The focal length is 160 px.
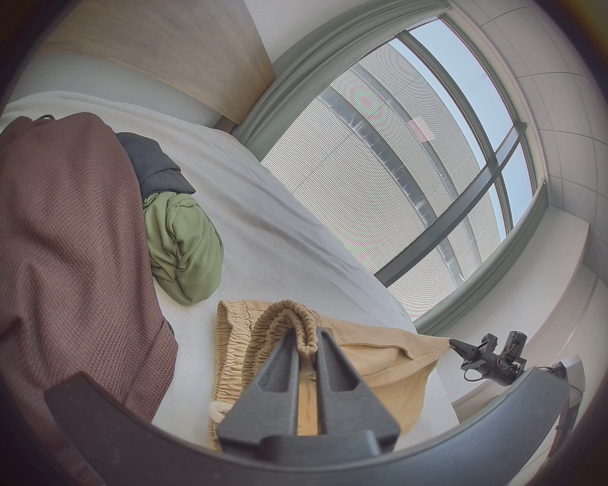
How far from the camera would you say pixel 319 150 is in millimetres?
1029

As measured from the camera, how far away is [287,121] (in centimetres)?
84.3

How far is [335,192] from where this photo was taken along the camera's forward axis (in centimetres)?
113.4

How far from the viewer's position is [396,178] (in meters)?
1.10

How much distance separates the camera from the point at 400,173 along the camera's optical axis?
3.521ft

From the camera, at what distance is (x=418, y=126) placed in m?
0.86

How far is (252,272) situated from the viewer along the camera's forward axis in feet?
0.79

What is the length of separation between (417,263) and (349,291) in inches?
43.46

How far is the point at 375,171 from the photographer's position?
3.482 ft

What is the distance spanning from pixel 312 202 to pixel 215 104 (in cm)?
84.4

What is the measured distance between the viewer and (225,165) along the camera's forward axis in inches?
17.40

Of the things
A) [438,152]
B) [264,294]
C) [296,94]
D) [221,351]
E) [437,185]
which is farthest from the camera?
[437,185]

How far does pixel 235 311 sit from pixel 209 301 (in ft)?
0.12

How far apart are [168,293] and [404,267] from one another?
147.7 cm

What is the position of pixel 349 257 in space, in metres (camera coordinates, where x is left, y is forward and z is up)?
(-0.275, 0.960, -0.081)

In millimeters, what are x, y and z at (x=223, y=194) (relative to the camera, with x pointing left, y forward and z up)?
(171, 320, 106)

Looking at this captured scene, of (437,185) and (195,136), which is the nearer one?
(195,136)

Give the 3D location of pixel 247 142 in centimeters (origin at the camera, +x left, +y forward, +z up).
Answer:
(35.1, 89.0, 63.0)

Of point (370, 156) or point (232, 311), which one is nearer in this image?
point (232, 311)

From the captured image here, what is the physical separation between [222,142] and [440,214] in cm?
167.2

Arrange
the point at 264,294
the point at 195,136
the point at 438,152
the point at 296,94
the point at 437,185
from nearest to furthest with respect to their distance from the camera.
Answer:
the point at 264,294
the point at 195,136
the point at 296,94
the point at 438,152
the point at 437,185

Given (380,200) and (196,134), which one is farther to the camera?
(380,200)

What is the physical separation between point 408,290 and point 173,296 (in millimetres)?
1681
